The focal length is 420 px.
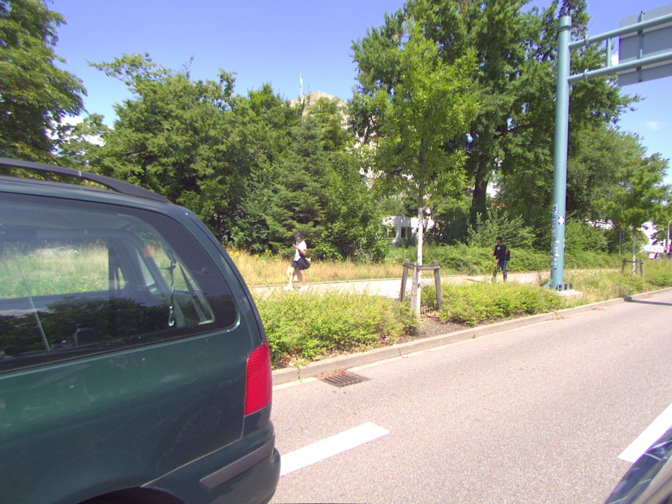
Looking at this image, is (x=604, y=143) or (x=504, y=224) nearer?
(x=504, y=224)

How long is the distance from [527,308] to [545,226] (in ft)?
56.0

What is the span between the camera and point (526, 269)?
75.0ft

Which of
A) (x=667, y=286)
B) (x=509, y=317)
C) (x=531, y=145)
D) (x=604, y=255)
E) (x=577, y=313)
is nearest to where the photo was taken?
(x=509, y=317)

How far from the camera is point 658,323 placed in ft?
29.5

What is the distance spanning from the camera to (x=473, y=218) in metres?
26.1

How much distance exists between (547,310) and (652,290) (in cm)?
847

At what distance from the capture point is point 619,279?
46.6ft

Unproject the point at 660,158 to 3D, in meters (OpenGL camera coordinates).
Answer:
(26.56, 7.33, -34.90)

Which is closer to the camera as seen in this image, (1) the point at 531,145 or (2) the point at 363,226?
(2) the point at 363,226

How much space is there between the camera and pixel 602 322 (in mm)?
8880

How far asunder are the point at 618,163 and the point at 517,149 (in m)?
20.2

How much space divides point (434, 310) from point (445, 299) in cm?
80

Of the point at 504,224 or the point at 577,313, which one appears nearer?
the point at 577,313

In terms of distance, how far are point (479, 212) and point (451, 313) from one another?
19137 millimetres

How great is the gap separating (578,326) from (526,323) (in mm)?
955

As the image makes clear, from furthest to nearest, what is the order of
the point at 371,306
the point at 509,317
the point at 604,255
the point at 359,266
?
the point at 604,255, the point at 359,266, the point at 509,317, the point at 371,306

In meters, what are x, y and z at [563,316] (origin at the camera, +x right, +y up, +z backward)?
(5.08, -1.39, -9.51)

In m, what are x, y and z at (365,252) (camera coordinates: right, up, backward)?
(1.25, -0.01, -17.47)

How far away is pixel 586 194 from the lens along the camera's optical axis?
104 feet

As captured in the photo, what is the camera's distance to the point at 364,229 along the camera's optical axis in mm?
18450

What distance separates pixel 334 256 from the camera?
61.0 ft

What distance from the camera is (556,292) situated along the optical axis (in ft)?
34.4
